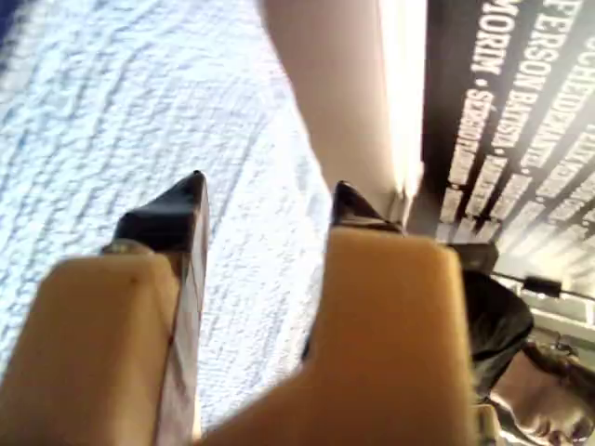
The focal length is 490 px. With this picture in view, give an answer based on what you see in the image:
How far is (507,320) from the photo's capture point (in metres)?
0.963
